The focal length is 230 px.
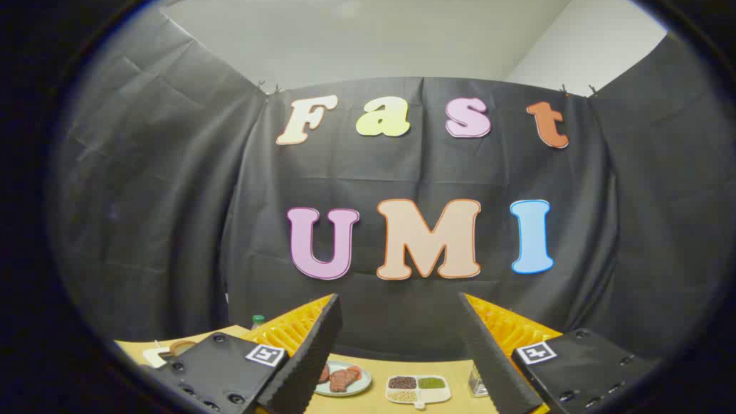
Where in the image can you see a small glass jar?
[477,382]

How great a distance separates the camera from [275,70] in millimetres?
1744

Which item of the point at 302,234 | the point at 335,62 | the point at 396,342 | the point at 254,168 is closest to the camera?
the point at 396,342

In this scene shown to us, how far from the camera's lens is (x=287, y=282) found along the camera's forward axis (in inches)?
32.81

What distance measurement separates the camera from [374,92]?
0.921 meters

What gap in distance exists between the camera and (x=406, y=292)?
72.6cm

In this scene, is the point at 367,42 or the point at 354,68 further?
the point at 354,68

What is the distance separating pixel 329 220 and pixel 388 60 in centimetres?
172.3

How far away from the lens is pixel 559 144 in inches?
25.33

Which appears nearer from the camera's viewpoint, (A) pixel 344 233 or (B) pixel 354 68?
(A) pixel 344 233

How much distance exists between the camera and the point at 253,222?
0.929m

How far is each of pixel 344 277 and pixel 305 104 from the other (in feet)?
2.982

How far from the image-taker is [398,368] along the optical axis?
1.832 feet

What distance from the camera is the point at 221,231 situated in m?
0.898

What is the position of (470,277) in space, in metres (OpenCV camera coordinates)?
(0.323, 0.268, 0.671)

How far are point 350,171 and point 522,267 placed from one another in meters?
0.725

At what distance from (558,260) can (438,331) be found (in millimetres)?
500

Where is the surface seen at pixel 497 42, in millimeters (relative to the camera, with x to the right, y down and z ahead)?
(969, -1568, 1201)

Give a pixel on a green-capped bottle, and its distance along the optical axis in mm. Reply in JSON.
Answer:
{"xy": [258, 319], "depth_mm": 480}
